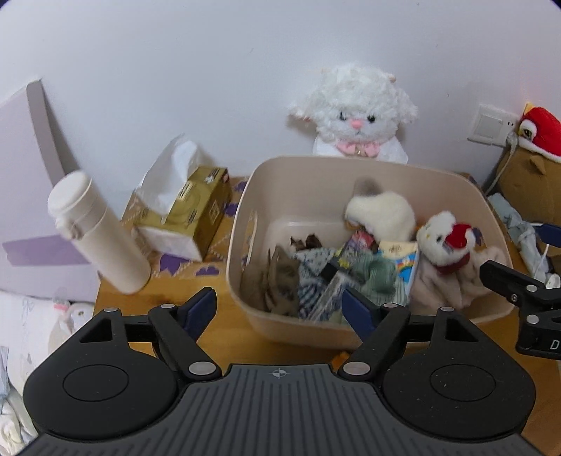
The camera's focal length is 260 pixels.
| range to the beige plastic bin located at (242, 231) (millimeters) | 259 |
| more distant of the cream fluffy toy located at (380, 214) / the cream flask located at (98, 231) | cream fluffy toy |
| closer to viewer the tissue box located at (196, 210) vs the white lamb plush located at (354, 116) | white lamb plush |
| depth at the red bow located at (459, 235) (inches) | 8.0 |
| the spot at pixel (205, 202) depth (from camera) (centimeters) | 34.0 |
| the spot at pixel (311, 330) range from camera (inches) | 7.7 |
